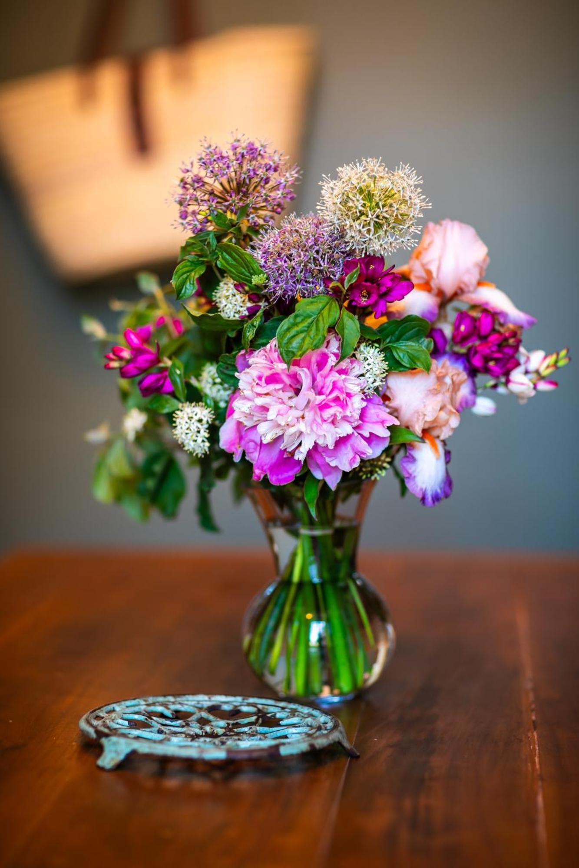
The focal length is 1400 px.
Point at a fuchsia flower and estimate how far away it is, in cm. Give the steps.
Position in the image: (303, 415)
Opposite edges: (227, 410), (397, 422)
Apparent size = sqrt((397 - 227)^2 + (422 - 410)^2) = 170 px
Physical size ≈ 12.5 cm
Depth = focal length * physical size / apparent size = 1400 * 12.5 / 170 = 102.9 cm
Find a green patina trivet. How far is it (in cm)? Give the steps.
Position in the image: (209, 728)
Opposite edges: (81, 728), (342, 728)
Apparent size = 342 - 81 = 261 px
Physical size ≈ 18.9 cm
Depth = focal length * physical size / apparent size = 1400 * 18.9 / 261 = 101.4 cm
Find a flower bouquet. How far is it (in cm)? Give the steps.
Position in the image: (309, 384)
Opposite edges: (283, 692), (322, 180)
Apparent size = sqrt((322 - 283)^2 + (692 - 180)^2) = 513 px
Physical size ≈ 39.9 cm
Depth = focal length * physical size / apparent size = 1400 * 39.9 / 513 = 108.9 cm
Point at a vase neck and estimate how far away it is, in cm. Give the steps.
Position in the image: (311, 533)
Opposite edges: (260, 520), (357, 540)
Apparent size = sqrt((357 - 260)^2 + (540 - 520)^2) = 99 px
Physical size ≈ 8.2 cm
Depth = focal length * physical size / apparent size = 1400 * 8.2 / 99 = 116.0 cm
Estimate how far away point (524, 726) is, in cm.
109.2
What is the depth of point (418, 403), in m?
1.056
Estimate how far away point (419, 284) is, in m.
1.113
